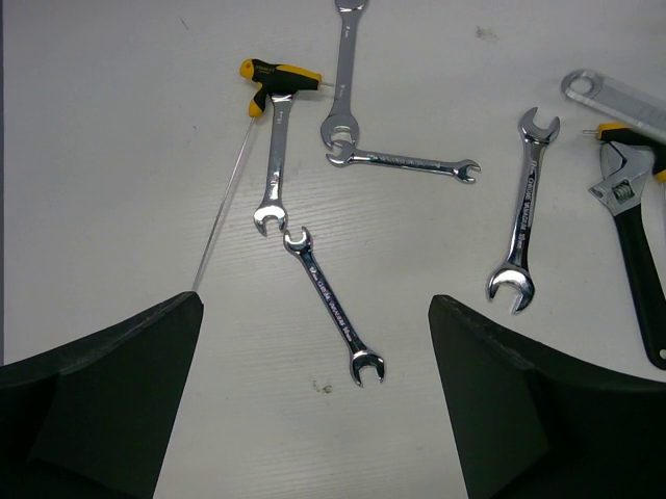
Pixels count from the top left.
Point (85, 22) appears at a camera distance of 41 cm.
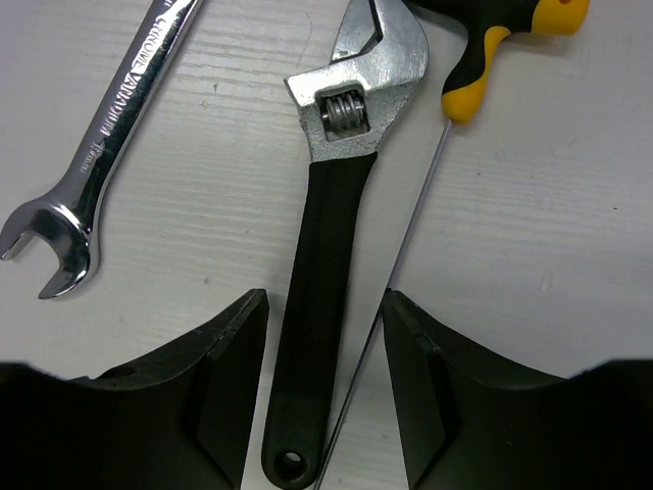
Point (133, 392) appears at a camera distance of 5 cm.
